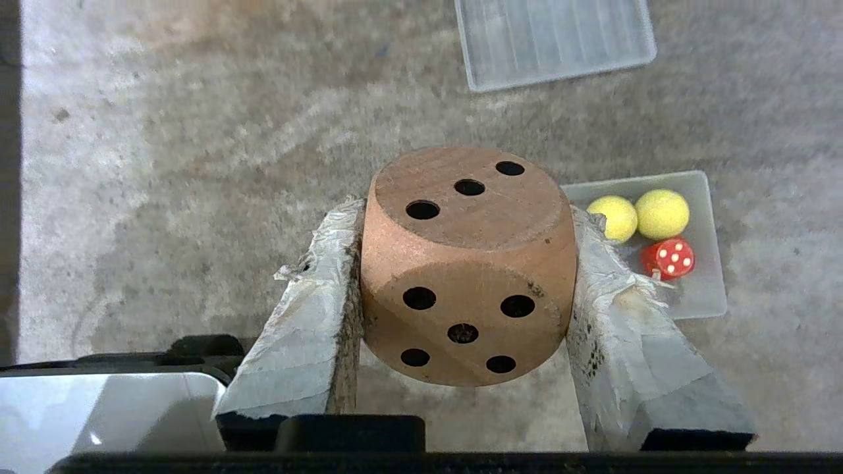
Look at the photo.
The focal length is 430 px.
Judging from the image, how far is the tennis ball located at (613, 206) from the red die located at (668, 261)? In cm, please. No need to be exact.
10 cm.
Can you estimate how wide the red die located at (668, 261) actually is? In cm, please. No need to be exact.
6 cm.
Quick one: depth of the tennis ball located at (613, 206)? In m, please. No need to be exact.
0.54 m.
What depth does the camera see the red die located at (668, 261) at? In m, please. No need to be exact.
0.53 m.
